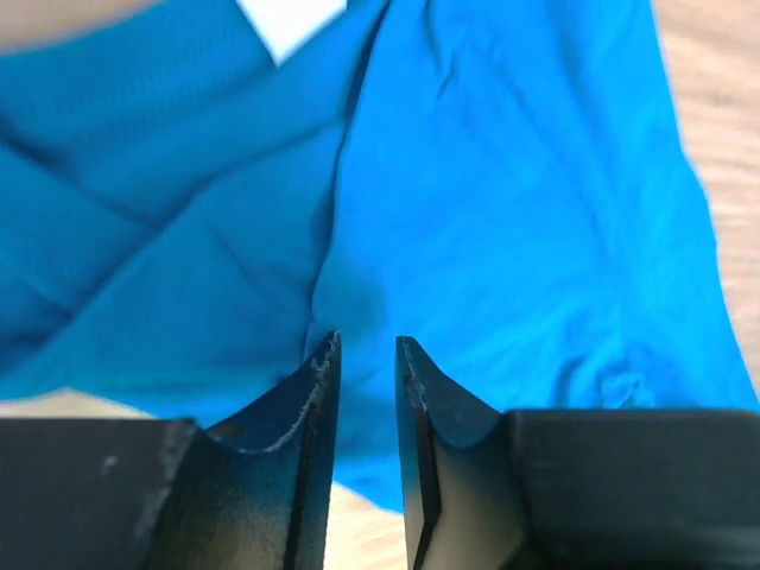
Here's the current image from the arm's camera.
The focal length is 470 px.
Depth-wise, along the approach, the white label lies in front of the fingers by 5.3 cm.
Laterally, the white label lies away from the gripper tips by 2.2 cm to the left.
